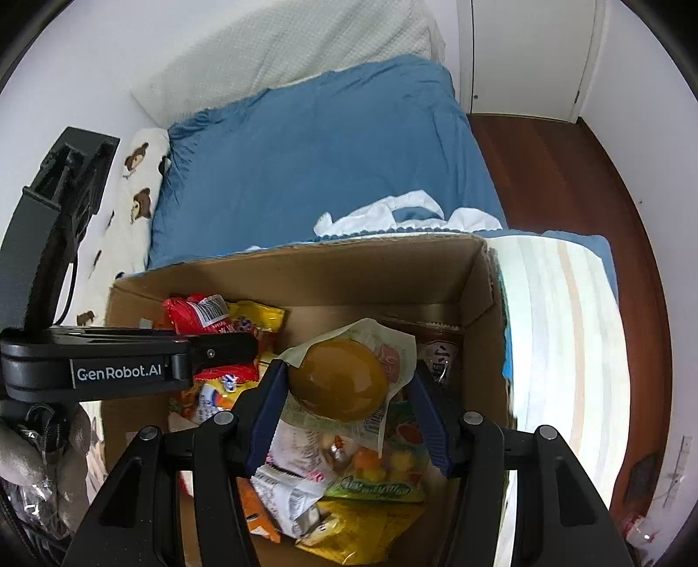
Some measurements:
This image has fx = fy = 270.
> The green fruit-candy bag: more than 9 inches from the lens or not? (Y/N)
N
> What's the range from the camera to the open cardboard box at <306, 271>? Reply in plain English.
The camera depth at the open cardboard box at <306, 271> is 6.3 inches.
